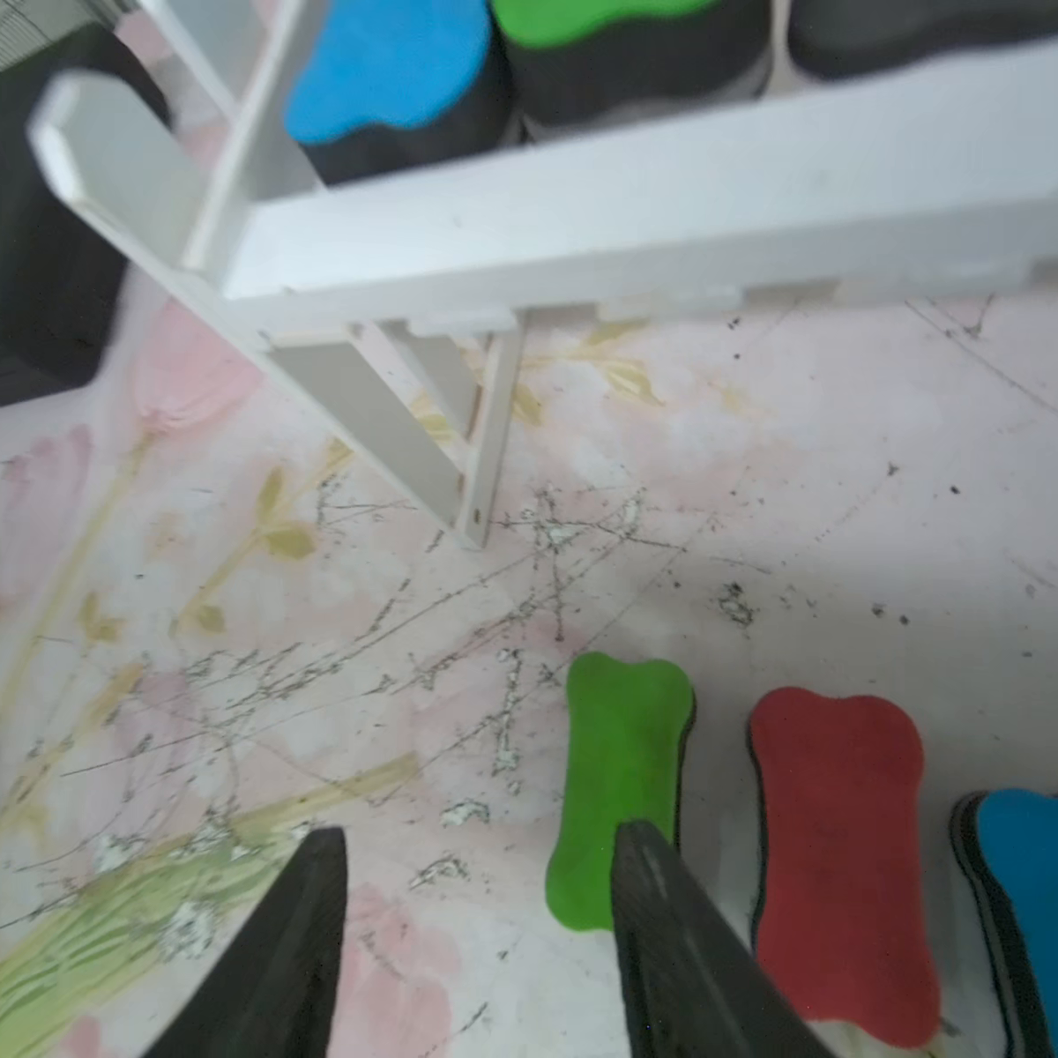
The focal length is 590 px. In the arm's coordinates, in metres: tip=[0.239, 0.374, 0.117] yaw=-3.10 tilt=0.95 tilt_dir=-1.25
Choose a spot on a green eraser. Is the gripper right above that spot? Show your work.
Green eraser: at (619, 760)
Spot straight below the gripper: (584, 837)
Gap right in the picture ≈ 0.012 m
Gap up in the picture ≈ 0.019 m
Picture right, in the arm's axes = (cos(yaw), sin(yaw)) = (cos(-3.10), sin(-3.10)) = (-0.999, -0.042)
Picture up, in the arm's axes = (-sin(yaw), cos(yaw)) = (0.042, -0.999)
Move = gap right × picture right + gap up × picture up = 0.012 × (-0.999, -0.042) + 0.019 × (0.042, -0.999) = (-0.011, -0.019) m
New position = tip + move = (0.239, 0.374) + (-0.011, -0.019) = (0.228, 0.355) m
Distance to move = √((-0.011)² + (-0.019)²) = 0.022 m
Lined up (within 0.02 m)? 0.022 ≥ 0.02, so no
